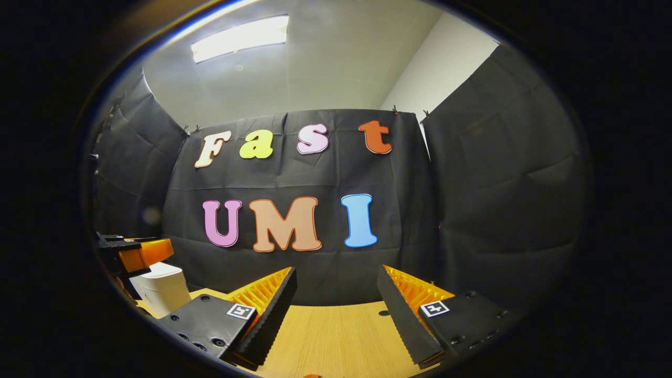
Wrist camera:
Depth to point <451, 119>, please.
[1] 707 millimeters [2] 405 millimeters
1

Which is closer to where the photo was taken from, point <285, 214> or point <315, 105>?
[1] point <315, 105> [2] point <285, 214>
2

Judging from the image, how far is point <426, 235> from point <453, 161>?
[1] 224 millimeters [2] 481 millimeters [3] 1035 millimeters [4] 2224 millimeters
2

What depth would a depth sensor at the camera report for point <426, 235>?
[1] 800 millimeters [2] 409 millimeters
1

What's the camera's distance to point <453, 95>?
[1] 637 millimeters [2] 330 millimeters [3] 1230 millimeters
1

